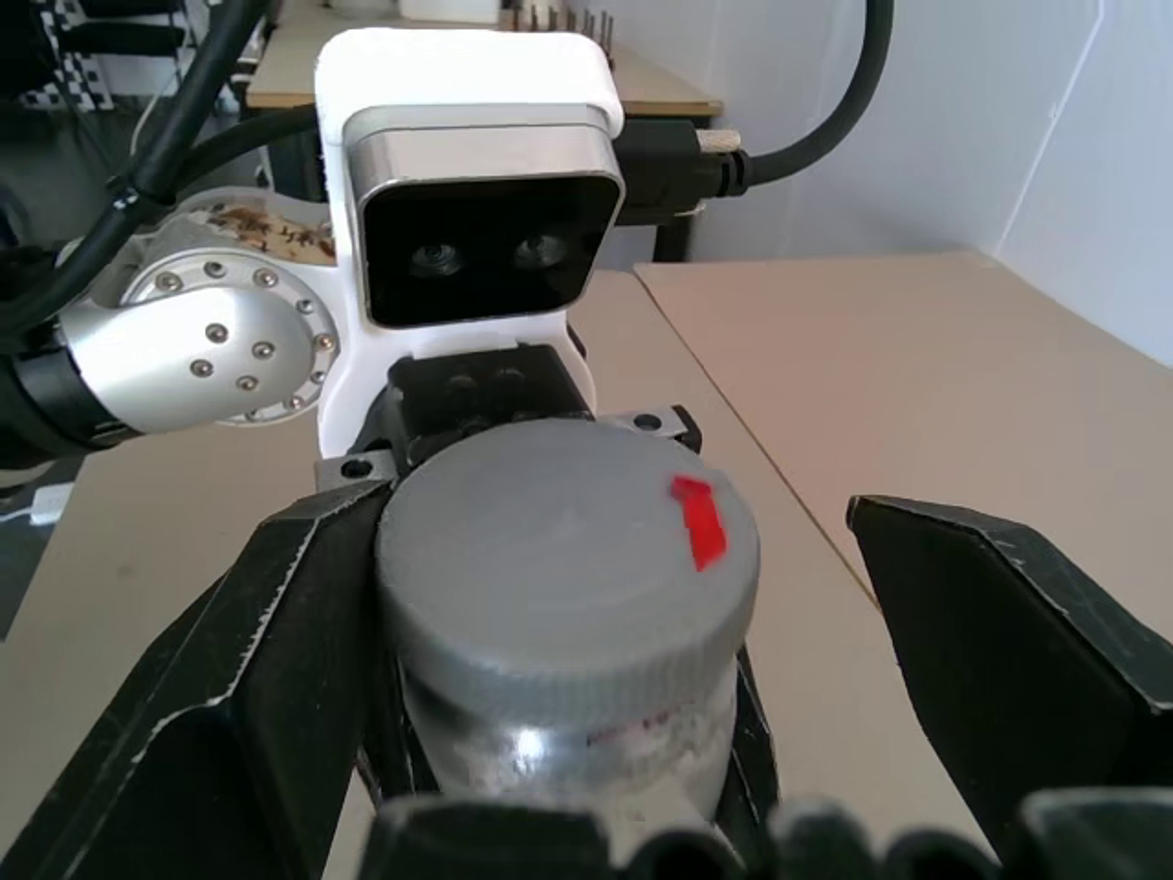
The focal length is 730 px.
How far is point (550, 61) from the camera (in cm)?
11.2
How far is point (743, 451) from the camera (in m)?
0.49
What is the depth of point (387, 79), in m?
0.10
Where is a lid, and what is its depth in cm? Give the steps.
Position in the image: (556, 594)
Edges: (380, 572), (757, 572)
Span in pixels = 757 - 380 = 377 px
Physical span: about 4.4 cm
Depth = focal length * physical span / span in pixels = 730 * 4.4 / 377 = 8.5 cm
